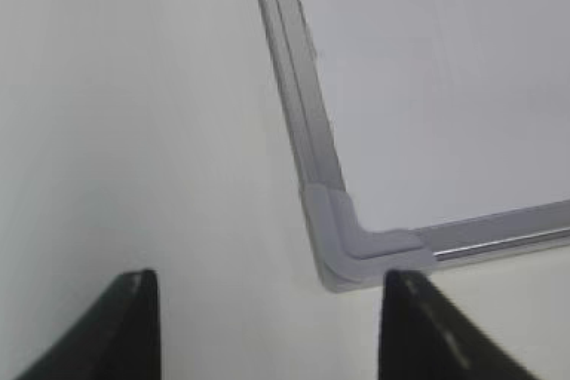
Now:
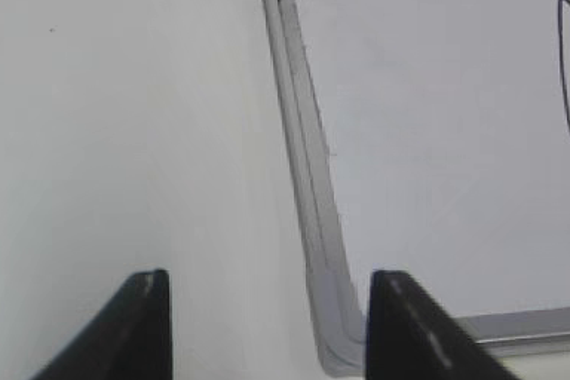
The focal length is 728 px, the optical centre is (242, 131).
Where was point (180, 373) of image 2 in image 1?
[175, 302]
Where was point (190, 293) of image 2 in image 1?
[179, 218]
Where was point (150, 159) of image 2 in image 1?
[123, 77]
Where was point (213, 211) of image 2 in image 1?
[195, 128]
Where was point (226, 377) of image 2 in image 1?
[223, 303]
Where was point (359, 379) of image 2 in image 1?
[361, 293]
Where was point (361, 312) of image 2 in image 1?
[359, 224]
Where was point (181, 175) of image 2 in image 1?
[158, 92]
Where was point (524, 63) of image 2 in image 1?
out of view
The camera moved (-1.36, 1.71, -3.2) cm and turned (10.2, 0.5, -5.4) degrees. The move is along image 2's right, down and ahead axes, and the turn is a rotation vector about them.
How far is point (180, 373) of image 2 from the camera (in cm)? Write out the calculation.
Match in image 1: (175, 302)
Lens distortion: small
With the camera's turn undone = (175, 302) rotated by (-10.2, -0.5, 5.4) degrees = (141, 438)
Disparity in y = 438 − 373 = 65 px
Pixels from centre = 438 − 131 = 307 px
Depth = (focal length × move down − pixels from centre × move ahead) ÷ disparity = (728 × 1.71 − 307 × (-3.2)) ÷ 65 = (1244.88 − (-982.4)) ÷ 65 = 2227.28 ÷ 65 = 34.3 cm
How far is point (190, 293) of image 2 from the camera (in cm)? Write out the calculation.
Match in image 1: (179, 218)
Lens distortion: small
With the camera's turn undone = (179, 218) rotated by (-10.2, -0.5, 5.4) degrees = (156, 347)
Disparity in y = 347 − 293 = 54 px
Pixels from centre = 347 − 131 = 216 px
Depth = (focal length × move down − pixels from centre × move ahead) ÷ disparity = (728 × 1.71 − 216 × (-3.2)) ÷ 54 = (1244.88 − (-691.2)) ÷ 54 = 1936.08 ÷ 54 = 35.9 cm
